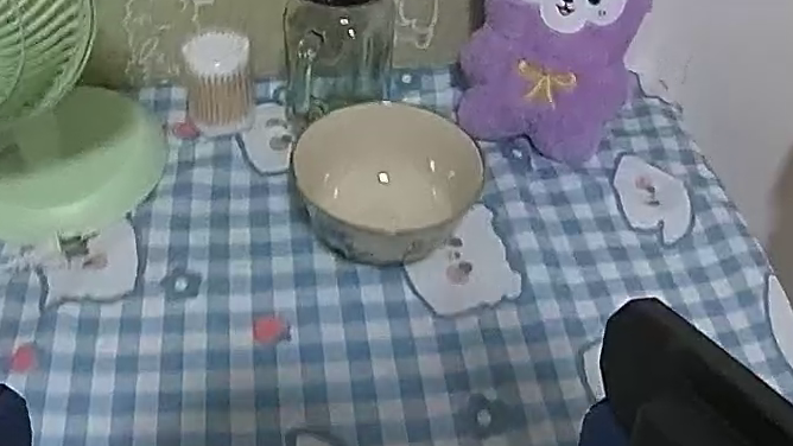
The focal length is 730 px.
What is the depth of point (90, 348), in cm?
45.0
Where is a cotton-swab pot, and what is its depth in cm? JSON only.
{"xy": [219, 82], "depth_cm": 55.7}
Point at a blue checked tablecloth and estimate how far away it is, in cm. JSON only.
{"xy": [175, 382], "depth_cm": 43.3}
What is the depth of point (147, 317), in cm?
46.8
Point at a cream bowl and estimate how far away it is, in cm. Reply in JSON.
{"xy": [388, 180], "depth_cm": 51.2}
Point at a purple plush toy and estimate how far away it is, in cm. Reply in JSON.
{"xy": [554, 26], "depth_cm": 51.3}
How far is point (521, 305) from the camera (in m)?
0.47
